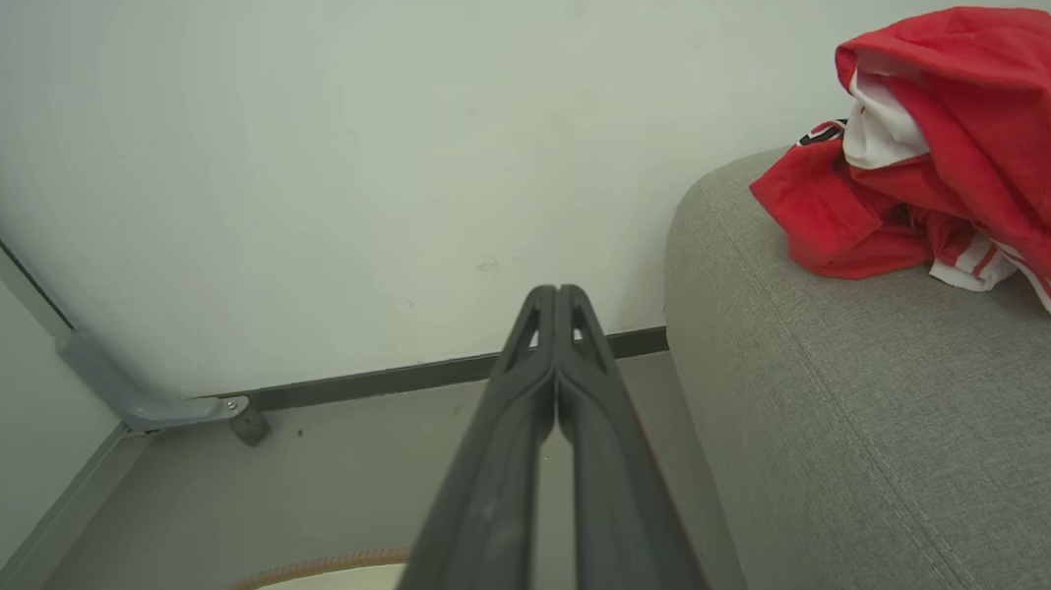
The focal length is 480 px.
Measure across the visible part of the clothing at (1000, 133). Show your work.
True size ≈ 14.8 cm
Edges: (972, 290), (1024, 9)
Apparent size = √((1024 − 972)² + (290 − 9)²) = 286 px
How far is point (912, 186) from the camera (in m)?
0.244
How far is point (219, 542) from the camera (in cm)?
62.0
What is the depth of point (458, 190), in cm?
59.9
